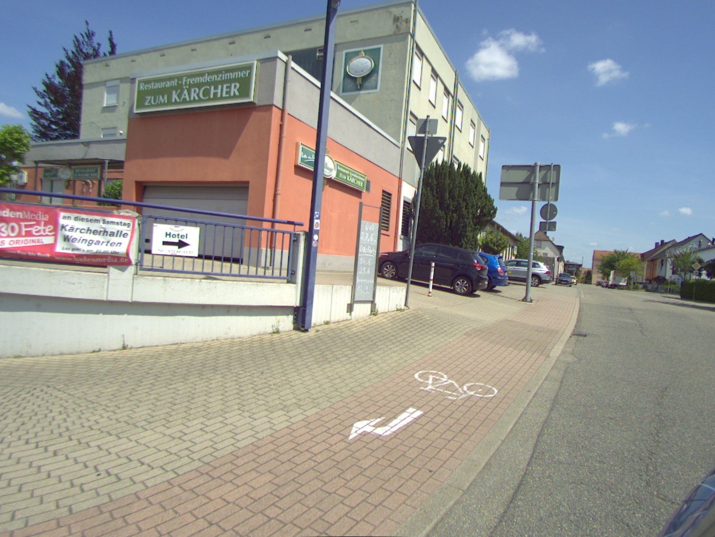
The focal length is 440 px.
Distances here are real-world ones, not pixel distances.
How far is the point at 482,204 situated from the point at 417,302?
35.1 feet

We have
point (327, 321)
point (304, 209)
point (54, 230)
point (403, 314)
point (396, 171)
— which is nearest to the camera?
point (54, 230)

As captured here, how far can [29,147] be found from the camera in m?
25.5

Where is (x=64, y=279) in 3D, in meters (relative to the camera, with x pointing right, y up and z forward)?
(-3.82, -0.13, 5.77)

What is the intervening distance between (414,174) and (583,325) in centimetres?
1148

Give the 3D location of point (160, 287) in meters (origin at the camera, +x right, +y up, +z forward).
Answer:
(-2.71, -0.25, 6.09)

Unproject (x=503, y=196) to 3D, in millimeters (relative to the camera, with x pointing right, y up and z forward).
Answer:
(5368, 2550, 16256)

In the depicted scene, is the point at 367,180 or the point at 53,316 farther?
the point at 367,180

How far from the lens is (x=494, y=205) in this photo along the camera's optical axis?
64.4 ft

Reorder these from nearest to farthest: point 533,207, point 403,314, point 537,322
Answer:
point 403,314 → point 537,322 → point 533,207

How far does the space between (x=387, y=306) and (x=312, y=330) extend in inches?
81.5

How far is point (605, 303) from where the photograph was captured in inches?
684

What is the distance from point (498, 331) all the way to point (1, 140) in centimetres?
2614

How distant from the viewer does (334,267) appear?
14.4 metres

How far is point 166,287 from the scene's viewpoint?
612 cm

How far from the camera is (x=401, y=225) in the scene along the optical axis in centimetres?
1948

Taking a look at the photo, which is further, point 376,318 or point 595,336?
point 595,336

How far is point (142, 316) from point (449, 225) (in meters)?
15.2

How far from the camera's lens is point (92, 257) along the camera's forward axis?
582 cm

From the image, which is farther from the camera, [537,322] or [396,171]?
[396,171]

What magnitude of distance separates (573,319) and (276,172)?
860 cm

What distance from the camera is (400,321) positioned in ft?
26.3

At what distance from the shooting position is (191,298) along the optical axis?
625 cm
